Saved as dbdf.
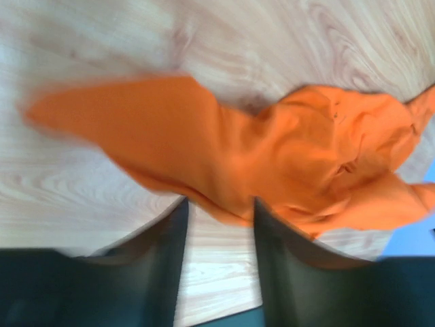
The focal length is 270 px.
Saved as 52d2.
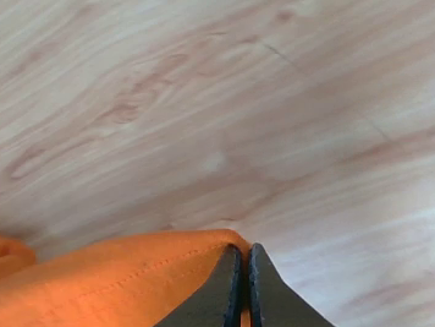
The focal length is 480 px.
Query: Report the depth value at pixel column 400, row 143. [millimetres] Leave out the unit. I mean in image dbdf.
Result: 446
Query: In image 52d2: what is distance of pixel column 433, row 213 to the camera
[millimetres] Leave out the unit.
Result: 297
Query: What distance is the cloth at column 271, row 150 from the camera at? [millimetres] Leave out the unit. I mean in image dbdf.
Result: 264
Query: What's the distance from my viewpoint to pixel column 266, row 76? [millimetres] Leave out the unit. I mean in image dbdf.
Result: 244
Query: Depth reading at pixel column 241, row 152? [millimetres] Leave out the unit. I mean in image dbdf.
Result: 232
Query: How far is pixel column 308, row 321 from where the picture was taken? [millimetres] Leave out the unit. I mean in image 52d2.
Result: 83
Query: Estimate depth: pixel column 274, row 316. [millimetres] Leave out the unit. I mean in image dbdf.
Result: 70
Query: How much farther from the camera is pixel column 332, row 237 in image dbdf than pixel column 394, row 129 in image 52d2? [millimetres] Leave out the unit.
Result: 176
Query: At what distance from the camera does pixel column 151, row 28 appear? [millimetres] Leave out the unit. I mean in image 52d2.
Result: 376
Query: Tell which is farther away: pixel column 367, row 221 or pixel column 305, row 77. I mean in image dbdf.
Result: pixel column 367, row 221
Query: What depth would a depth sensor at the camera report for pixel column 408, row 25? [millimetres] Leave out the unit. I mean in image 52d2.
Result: 299
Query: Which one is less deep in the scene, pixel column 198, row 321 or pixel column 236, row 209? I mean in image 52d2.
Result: pixel column 198, row 321
